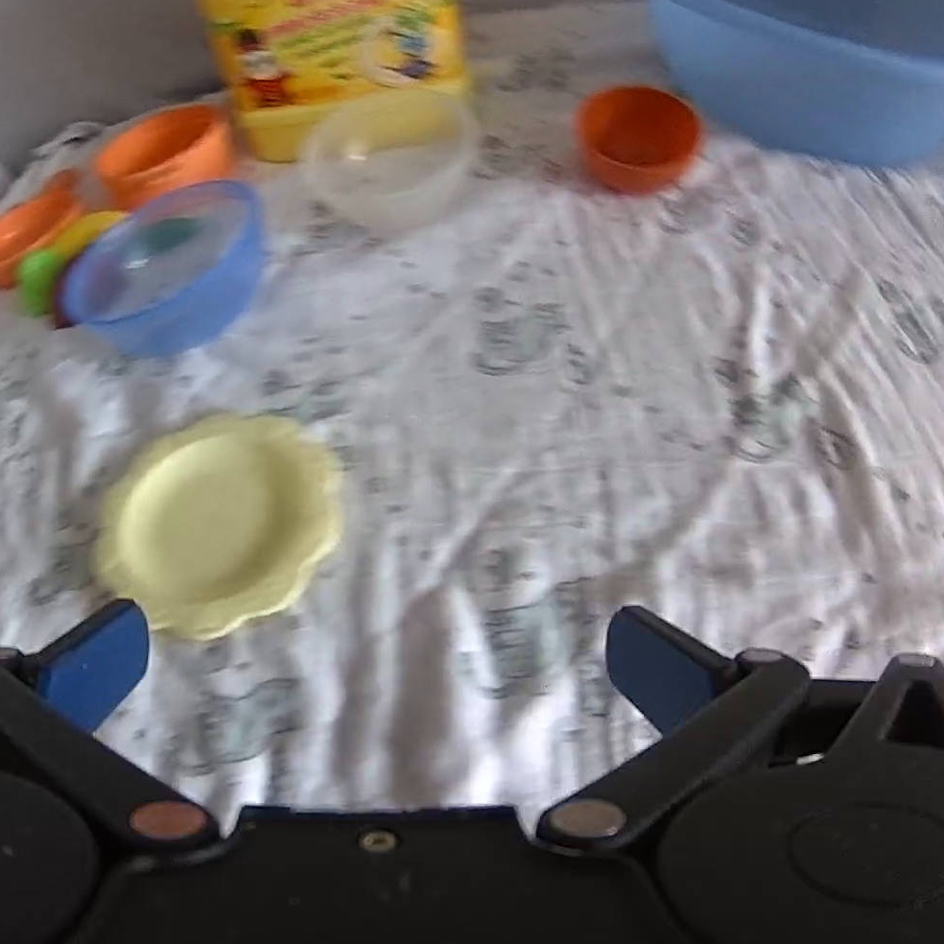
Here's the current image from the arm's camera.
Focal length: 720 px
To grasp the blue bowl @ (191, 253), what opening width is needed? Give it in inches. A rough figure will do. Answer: about 4 inches
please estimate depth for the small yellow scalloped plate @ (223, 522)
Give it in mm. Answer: about 269 millimetres
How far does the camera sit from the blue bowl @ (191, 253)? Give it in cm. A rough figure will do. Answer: about 38 centimetres
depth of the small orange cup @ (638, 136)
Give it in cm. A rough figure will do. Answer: about 34 centimetres
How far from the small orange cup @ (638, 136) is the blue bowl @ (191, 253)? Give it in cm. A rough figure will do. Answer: about 25 centimetres
